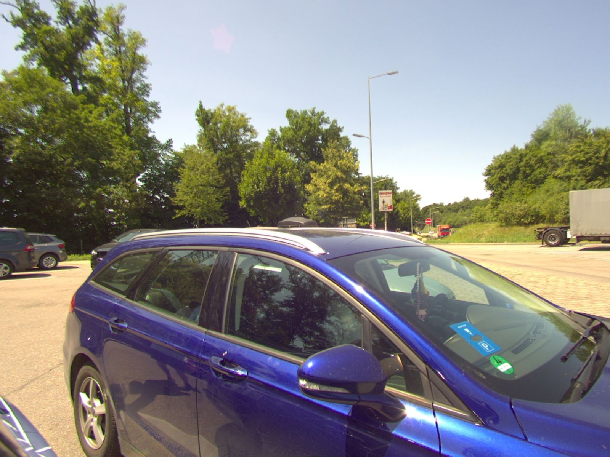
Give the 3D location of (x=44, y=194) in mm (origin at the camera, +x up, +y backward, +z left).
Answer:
(2184, -25293, 17045)

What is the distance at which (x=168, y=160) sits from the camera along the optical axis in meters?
39.8

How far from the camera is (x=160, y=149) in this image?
43.8 meters

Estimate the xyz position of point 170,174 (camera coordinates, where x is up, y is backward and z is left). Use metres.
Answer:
(5.46, -39.50, 13.80)

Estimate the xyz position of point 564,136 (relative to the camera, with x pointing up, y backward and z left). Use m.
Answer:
(10.05, -41.93, -29.07)

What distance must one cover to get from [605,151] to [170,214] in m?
41.3

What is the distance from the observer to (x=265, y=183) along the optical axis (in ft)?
112

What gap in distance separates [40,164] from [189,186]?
9987 millimetres

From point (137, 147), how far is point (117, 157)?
1072 cm

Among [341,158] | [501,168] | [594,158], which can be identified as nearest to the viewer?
[341,158]

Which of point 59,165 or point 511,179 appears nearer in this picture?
point 59,165

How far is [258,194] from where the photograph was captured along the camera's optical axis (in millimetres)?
34847

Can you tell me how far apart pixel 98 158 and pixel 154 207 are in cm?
1163

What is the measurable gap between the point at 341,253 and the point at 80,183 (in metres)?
33.0

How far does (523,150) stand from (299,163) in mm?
39427

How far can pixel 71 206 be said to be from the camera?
966 inches

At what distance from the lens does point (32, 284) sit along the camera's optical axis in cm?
1178

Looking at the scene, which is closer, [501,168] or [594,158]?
[594,158]

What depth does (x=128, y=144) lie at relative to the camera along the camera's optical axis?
3206cm

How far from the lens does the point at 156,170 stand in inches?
1520

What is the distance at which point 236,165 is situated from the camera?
164 ft

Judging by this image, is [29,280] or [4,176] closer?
[29,280]

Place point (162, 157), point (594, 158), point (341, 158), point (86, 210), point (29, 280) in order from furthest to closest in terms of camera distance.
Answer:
point (162, 157) > point (594, 158) > point (86, 210) > point (341, 158) > point (29, 280)
